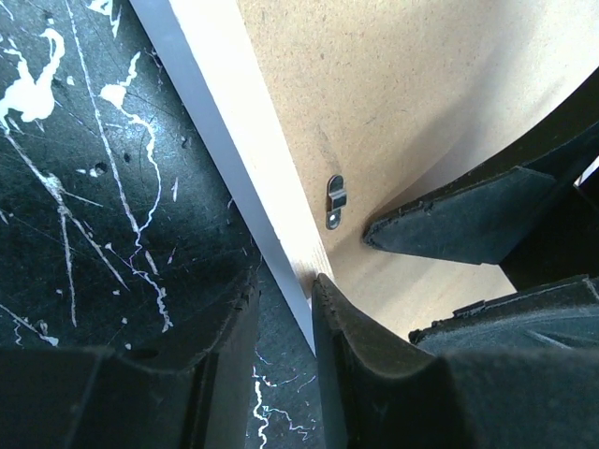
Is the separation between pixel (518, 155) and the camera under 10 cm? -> no
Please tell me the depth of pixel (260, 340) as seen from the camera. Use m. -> I'd say 0.175 m.
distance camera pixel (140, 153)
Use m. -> About 0.108 m.
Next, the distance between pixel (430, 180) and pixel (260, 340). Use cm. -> Straight line: 10.8 cm.
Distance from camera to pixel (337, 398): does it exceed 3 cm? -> yes
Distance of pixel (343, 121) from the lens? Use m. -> Roughly 0.141 m.
